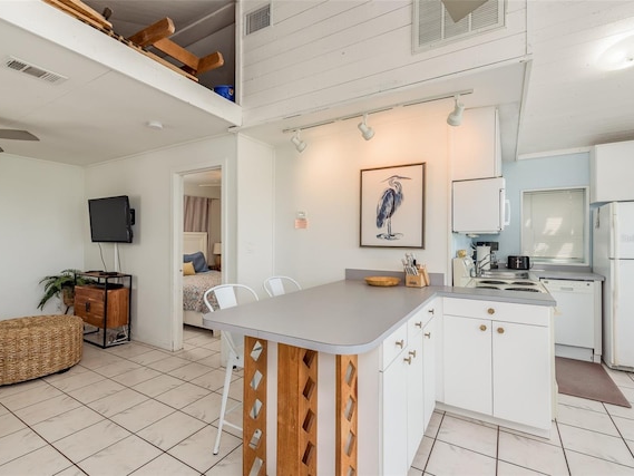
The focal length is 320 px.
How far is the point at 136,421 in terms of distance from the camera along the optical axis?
2.27m

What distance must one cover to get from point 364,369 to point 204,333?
3538mm

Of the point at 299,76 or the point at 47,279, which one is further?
the point at 47,279

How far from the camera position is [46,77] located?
212cm

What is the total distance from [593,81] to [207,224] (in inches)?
254

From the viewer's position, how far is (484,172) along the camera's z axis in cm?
261

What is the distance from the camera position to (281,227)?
3.61 m

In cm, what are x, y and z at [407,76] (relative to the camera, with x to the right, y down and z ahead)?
(62, -112, 225)

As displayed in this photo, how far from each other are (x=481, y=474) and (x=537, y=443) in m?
0.58

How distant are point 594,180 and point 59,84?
5.18m

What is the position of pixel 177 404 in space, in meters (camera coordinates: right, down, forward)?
(-1.12, 1.33, 2.53)

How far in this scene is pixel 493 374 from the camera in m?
2.23

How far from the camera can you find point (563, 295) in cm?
370

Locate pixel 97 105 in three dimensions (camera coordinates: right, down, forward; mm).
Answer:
(-1812, -1092, 2571)

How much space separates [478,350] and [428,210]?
45.8 inches

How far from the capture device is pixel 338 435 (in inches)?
52.2

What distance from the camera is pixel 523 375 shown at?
7.04ft

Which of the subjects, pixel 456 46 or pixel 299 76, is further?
pixel 299 76

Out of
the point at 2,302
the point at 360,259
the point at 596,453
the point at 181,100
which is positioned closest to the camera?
the point at 596,453

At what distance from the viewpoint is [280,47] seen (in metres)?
2.82

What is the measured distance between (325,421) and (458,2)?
193cm

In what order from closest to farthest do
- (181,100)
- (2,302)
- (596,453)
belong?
(596,453) < (181,100) < (2,302)

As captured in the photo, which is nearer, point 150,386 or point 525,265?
point 150,386
